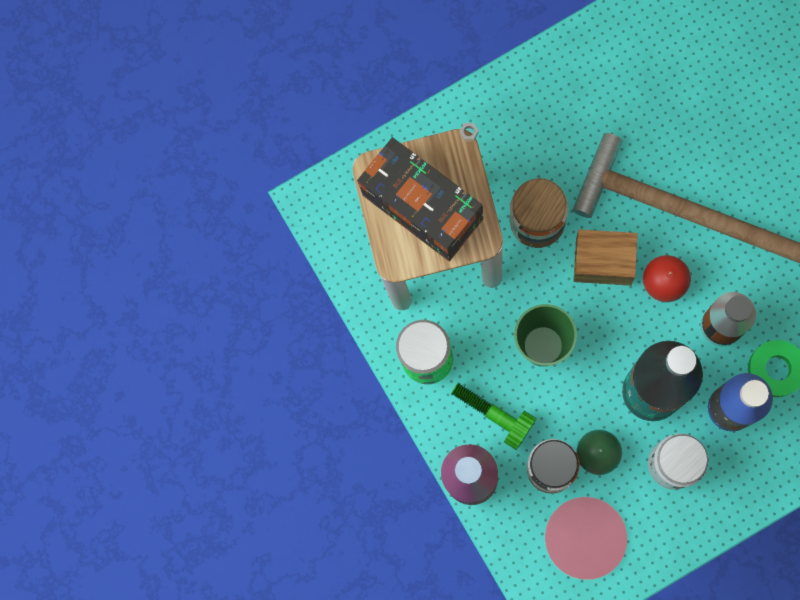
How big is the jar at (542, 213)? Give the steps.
Real size ≈ 7.0 cm
Edge pixels: (510, 213), (567, 213)
Size in the image = 567 - 510 = 57 px
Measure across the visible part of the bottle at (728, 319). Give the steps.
Real size ≈ 5.1 cm
Edge pixels: (712, 304), (743, 334)
Size in the image = sqrt((743 - 712)^2 + (334 - 304)^2) = 43 px
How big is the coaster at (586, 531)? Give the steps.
Real size ≈ 10.1 cm
Edge pixels: (586, 497), (586, 579)
Size in the image = 579 - 497 = 82 px
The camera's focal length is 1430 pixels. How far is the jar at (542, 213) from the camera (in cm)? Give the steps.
Distance from the camera = focal length * real size / size in the image = 1430 * 7.0 / 57 = 175.6 cm
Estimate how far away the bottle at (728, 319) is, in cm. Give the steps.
Distance from the camera = focal length * real size / size in the image = 1430 * 5.1 / 43 = 169.6 cm
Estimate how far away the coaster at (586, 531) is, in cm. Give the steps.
Distance from the camera = focal length * real size / size in the image = 1430 * 10.1 / 82 = 176.1 cm
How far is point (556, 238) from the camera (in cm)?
183.9
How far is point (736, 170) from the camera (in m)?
1.862
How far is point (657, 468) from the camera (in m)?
1.722
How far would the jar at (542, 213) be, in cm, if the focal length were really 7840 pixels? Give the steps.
Distance from the camera = focal length * real size / size in the image = 7840 * 7.0 / 57 = 962.8 cm
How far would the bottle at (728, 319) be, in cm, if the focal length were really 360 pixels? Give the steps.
Distance from the camera = focal length * real size / size in the image = 360 * 5.1 / 43 = 42.7 cm
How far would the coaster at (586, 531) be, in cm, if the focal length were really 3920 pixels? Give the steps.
Distance from the camera = focal length * real size / size in the image = 3920 * 10.1 / 82 = 482.8 cm
